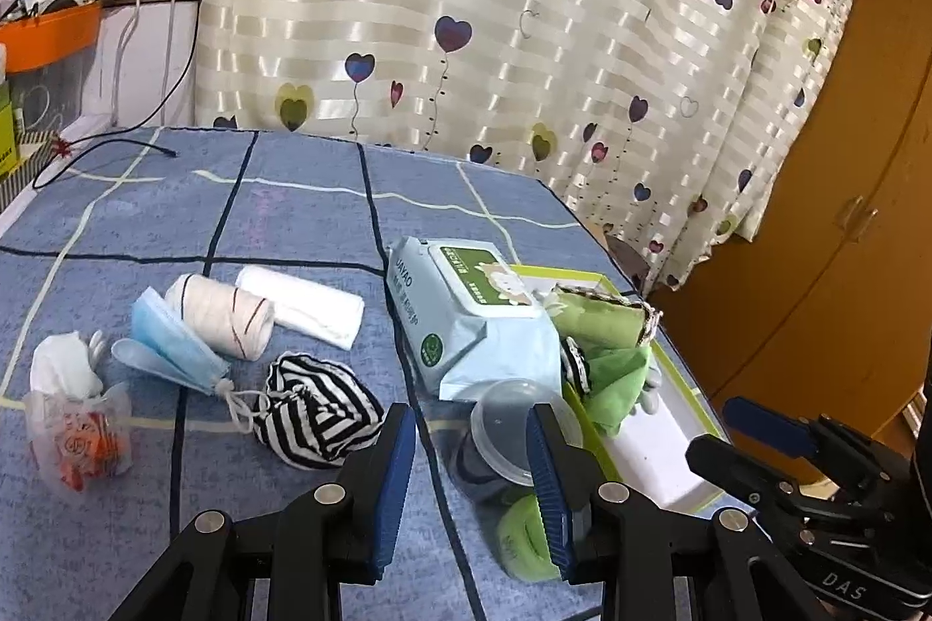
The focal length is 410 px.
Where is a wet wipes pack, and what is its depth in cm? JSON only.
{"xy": [474, 326], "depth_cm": 27.2}
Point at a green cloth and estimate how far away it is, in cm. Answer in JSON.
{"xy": [618, 371], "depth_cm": 31.6}
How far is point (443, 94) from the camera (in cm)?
65.8
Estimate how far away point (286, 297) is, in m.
0.284
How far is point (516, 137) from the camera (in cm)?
74.4
